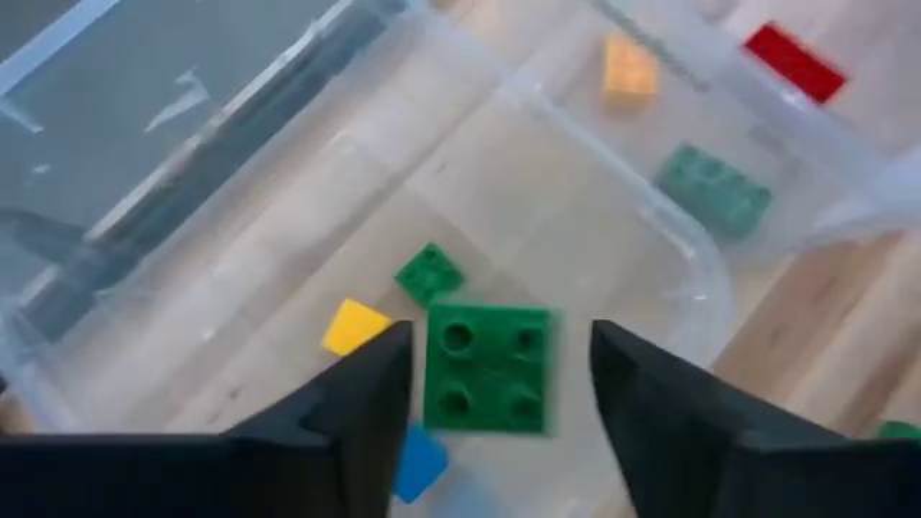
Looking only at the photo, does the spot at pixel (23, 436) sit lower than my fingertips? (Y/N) Y
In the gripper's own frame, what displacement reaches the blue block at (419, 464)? 35 mm to the left, 135 mm down and 105 mm forward
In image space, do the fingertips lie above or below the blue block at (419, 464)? above
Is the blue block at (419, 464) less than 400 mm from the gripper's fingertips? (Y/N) Y
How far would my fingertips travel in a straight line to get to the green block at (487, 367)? 7 mm
